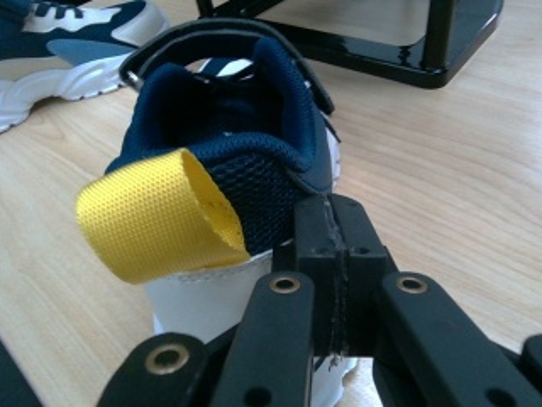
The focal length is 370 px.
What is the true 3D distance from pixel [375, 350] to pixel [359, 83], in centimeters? 24.0 centimeters
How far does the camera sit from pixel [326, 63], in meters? 0.306 meters
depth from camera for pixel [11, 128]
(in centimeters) 32.1 centimeters
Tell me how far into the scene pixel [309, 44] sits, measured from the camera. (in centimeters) 31.1 centimeters
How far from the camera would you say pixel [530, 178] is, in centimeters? 18.8 centimeters
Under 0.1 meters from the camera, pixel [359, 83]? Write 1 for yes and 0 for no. 0
